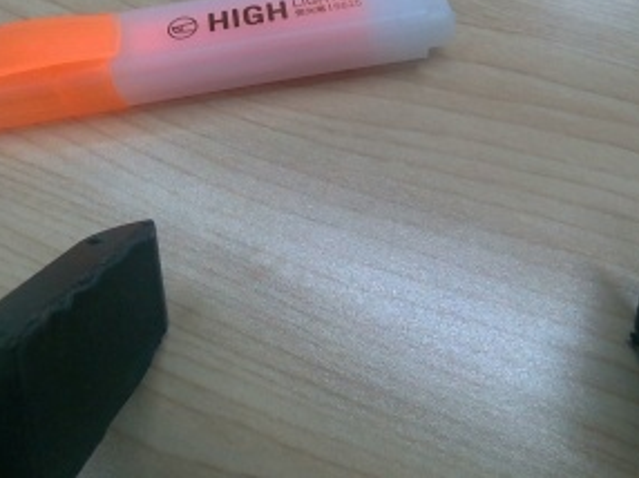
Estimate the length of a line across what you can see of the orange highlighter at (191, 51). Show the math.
True size ≈ 2.2 cm
Opposite edges: (183, 4), (198, 92)
Size in pixels = sqrt((198 - 183)^2 + (92 - 4)^2) = 89 px
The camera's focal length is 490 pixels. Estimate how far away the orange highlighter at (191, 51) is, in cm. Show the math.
Distance = focal length * true size / size in pixels = 490 * 2.2 / 89 = 12.1 cm
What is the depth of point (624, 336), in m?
0.10
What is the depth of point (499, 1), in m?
0.14
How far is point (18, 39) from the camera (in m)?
0.11
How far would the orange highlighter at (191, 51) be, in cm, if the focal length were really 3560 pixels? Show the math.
Distance = focal length * true size / size in pixels = 3560 * 2.2 / 89 = 88.0 cm
